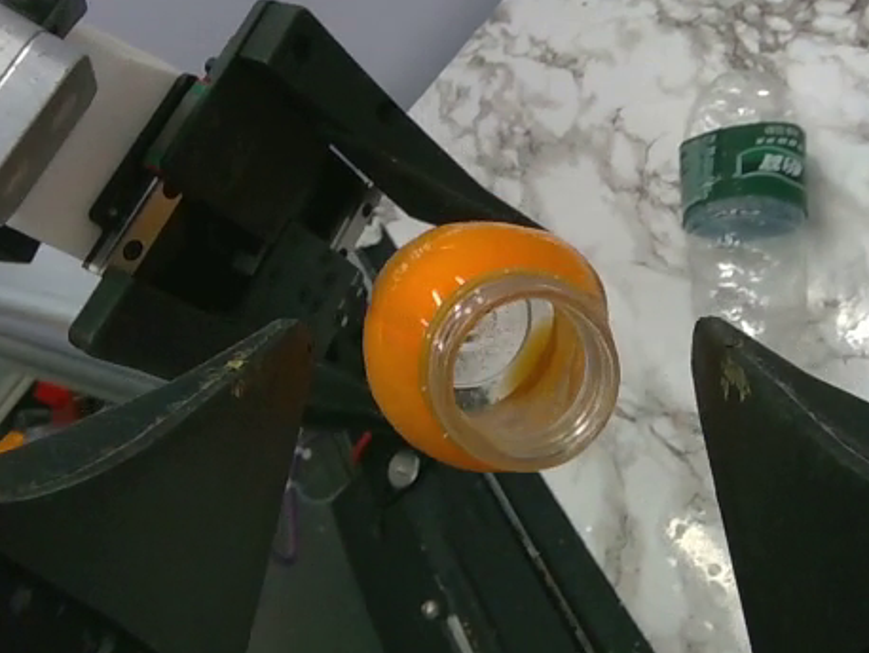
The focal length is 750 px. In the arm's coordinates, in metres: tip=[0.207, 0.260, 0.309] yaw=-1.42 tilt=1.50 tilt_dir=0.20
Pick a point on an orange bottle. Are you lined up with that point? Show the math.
Orange bottle: pixel (492, 363)
Where the gripper would land if lowered vertically: (585, 385)
Error right in the picture ≈ -0.026 m
Error up in the picture ≈ 0.013 m
Picture right, in the arm's axes = (cos(yaw), sin(yaw)) = (cos(-1.42), sin(-1.42)) = (0.150, -0.989)
Picture up, in the arm's axes = (-sin(yaw), cos(yaw)) = (0.989, 0.150)
Move = error right × picture right + error up × picture up = -0.026 × (0.150, -0.989) + 0.013 × (0.989, 0.150) = (0.009, 0.028) m
Goal = tip + move = (0.207, 0.260) + (0.009, 0.028) = (0.216, 0.288) m
Length of the move = √(0.009² + 0.028²) = 0.029 m
Lined up (within 0.02 m)? 0.029 ≥ 0.02, so no
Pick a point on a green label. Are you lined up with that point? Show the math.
Green label: pixel (740, 162)
Where the gripper would land if lowered vertically: (585, 385)
Error right in the picture ≈ -0.007 m (measured parallel to the ground, though from here the point appears right of the landing spot)
Error up in the picture ≈ 0.212 m
Picture right, in the arm's axes = (cos(yaw), sin(yaw)) = (cos(-1.42), sin(-1.42)) = (0.150, -0.989)
Picture up, in the arm's axes = (-sin(yaw), cos(yaw)) = (0.989, 0.150)
Move = error right × picture right + error up × picture up = -0.007 × (0.150, -0.989) + 0.212 × (0.989, 0.150) = (0.209, 0.039) m
Goal = tip + move = (0.207, 0.260) + (0.209, 0.039) = (0.416, 0.299) m
Length of the move = √(0.209² + 0.039²) = 0.213 m
Lined up (within 0.02 m)? 0.213 ≥ 0.02, so no
